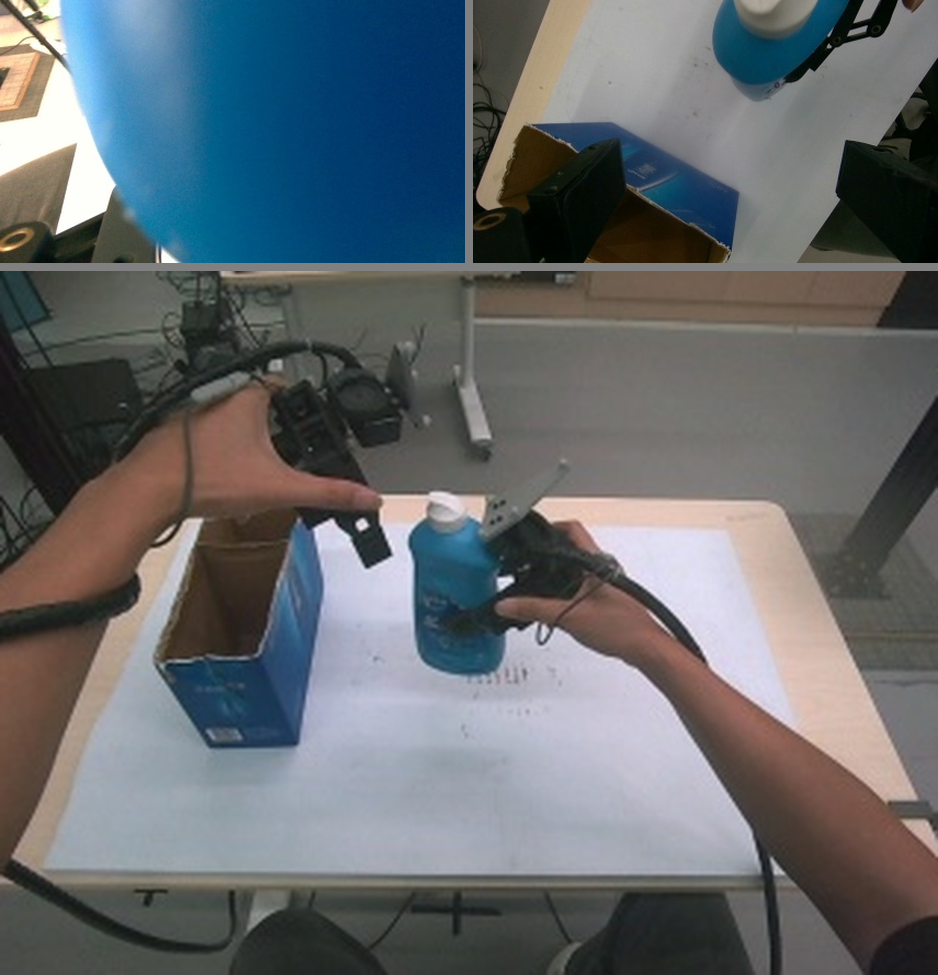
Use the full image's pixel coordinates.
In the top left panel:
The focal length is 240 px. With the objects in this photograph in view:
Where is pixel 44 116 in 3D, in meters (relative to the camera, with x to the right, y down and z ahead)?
(-0.936, -0.072, 1.179)

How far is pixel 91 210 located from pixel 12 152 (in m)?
1.17

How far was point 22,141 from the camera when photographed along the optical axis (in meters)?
1.10

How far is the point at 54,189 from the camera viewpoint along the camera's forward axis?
0.38 metres

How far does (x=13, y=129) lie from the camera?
114.4 cm

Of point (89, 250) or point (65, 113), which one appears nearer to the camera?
point (89, 250)

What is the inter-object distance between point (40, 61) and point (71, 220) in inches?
62.30

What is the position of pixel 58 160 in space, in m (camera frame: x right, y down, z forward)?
(-0.290, 0.049, 0.395)

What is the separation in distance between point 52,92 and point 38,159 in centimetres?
110.8

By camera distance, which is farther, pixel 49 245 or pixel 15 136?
pixel 15 136

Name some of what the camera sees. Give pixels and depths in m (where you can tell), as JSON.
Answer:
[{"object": "sheet", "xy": [38, 131], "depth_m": 1.130}, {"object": "bottle", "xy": [285, 131]}]

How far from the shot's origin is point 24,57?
4.554 ft

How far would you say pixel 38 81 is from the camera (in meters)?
1.31

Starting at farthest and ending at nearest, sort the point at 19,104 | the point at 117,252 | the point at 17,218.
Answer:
the point at 19,104 > the point at 17,218 > the point at 117,252

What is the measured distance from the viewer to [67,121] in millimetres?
1163

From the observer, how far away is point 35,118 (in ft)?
3.85

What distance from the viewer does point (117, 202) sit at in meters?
0.08

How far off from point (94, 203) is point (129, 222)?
0.23 meters
